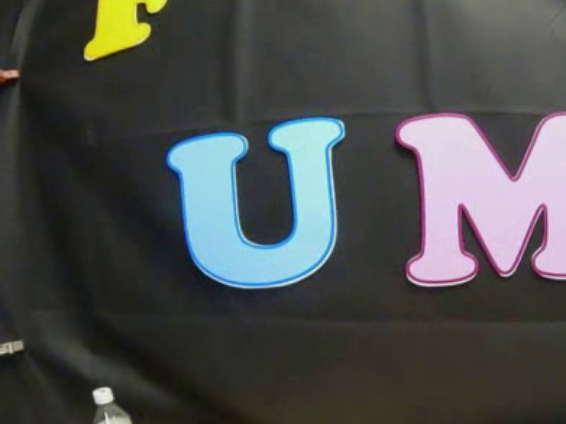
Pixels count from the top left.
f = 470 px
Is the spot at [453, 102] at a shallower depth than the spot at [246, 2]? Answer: Yes
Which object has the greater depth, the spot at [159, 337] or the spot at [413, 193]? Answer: The spot at [159, 337]
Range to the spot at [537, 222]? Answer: 66.4 centimeters
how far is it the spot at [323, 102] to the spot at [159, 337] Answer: 59.2 centimeters
